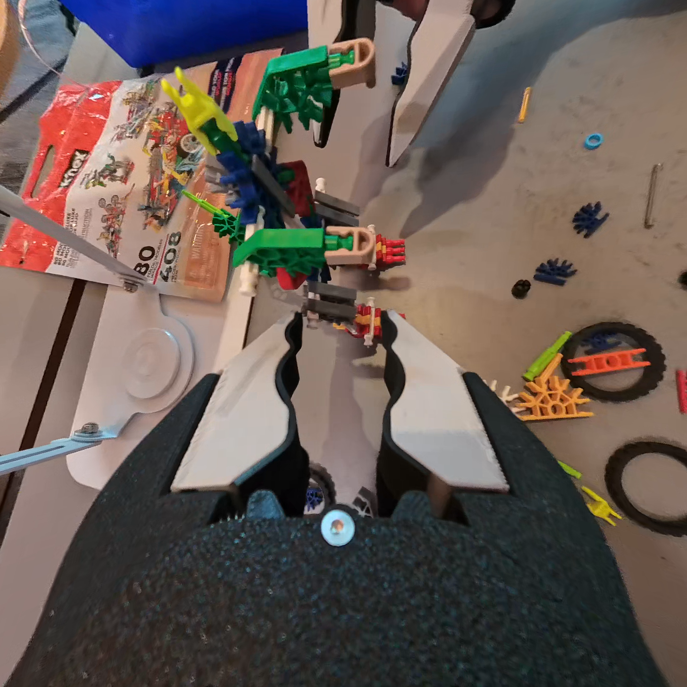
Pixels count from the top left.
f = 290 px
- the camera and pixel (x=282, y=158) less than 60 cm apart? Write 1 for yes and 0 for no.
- 1
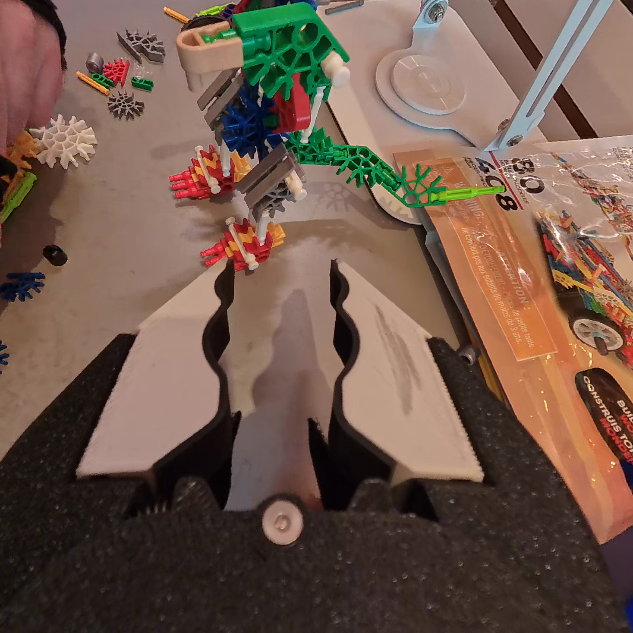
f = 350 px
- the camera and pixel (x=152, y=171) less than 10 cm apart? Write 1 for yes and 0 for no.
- 0
